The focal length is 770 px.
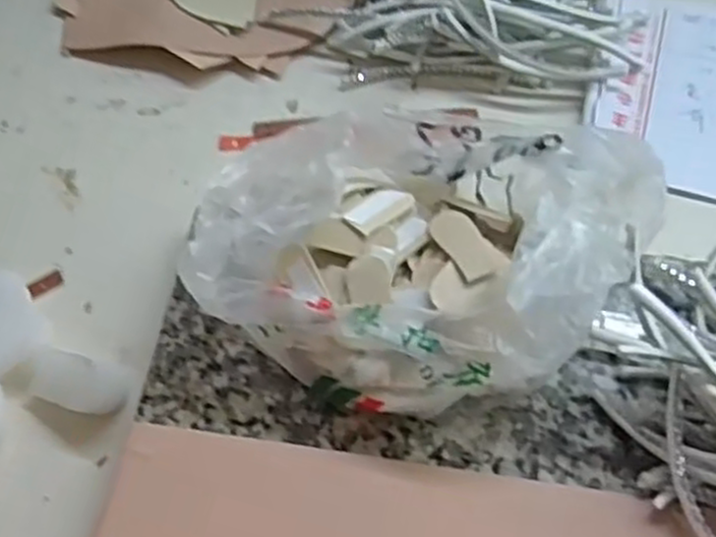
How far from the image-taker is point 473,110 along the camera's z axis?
18.30 inches

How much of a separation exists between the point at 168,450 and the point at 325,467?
0.067m

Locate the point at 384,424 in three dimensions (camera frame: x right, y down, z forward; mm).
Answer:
(11, 68, 338)

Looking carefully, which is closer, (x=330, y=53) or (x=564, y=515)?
(x=564, y=515)

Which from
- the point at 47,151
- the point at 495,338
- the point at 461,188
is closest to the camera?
the point at 495,338

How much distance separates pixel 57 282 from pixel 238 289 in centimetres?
13.5

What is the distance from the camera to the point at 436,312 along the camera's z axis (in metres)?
0.314

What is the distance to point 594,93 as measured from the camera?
1.505 feet

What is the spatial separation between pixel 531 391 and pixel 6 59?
1.229 feet

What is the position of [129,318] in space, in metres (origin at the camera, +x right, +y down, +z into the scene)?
(-0.118, 0.026, 0.392)

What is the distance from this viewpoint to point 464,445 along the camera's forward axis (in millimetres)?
334

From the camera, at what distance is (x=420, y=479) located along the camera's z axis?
32.2 cm

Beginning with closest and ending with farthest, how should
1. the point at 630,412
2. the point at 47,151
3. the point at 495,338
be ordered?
1. the point at 495,338
2. the point at 630,412
3. the point at 47,151

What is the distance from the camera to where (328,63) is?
1.577ft

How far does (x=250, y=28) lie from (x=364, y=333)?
25.1 cm

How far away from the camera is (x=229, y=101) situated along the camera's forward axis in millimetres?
465

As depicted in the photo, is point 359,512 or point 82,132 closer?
point 359,512

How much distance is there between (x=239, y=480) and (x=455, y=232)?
140mm

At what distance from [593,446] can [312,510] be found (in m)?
0.123

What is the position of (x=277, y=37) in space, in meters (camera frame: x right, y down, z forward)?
(-0.050, -0.144, 0.480)

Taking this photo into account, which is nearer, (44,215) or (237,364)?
(237,364)

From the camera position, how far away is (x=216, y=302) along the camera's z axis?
1.031ft

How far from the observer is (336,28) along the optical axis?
0.486 m
